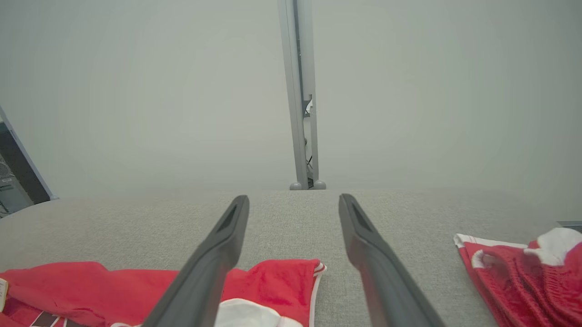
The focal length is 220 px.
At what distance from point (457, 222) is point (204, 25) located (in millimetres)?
702

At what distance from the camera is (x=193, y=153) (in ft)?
2.397

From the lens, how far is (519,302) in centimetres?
17.9

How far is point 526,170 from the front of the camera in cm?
61.5

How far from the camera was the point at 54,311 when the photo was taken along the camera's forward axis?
0.206m

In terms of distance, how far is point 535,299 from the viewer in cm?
17.0

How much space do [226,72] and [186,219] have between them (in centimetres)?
44.4

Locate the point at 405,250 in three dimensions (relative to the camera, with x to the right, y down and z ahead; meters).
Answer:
(0.133, 0.080, 0.256)

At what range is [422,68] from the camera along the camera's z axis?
55.2cm

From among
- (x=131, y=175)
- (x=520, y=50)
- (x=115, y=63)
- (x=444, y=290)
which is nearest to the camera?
(x=444, y=290)

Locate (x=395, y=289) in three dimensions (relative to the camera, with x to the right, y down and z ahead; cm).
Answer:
(2.9, 3.0, 6.1)

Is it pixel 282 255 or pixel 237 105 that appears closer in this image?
pixel 282 255

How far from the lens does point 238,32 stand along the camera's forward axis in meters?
0.577

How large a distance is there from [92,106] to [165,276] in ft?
2.466

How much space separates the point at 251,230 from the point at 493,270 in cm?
27.2

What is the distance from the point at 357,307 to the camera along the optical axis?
201 mm

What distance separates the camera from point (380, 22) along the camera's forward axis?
1.729 ft

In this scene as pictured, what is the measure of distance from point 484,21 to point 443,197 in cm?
46.7

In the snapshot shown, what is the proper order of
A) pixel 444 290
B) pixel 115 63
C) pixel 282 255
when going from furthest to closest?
1. pixel 115 63
2. pixel 282 255
3. pixel 444 290

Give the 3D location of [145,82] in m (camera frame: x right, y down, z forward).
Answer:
(-0.429, -0.291, 0.653)

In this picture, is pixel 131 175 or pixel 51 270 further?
pixel 131 175

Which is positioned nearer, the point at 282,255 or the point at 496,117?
the point at 282,255

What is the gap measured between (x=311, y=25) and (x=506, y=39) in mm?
463
